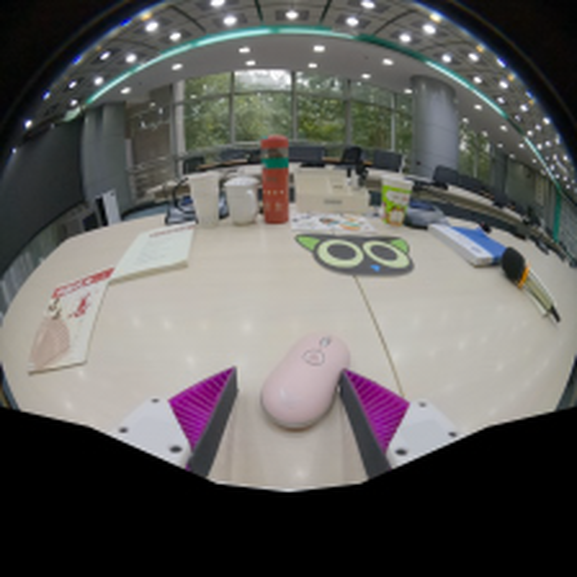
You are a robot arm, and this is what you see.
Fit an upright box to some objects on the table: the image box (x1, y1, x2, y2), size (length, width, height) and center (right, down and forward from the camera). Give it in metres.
pink computer mouse: [260, 332, 350, 428]; [0.091, 0.050, 0.039]; [0.017, 0.079, 0.180] m

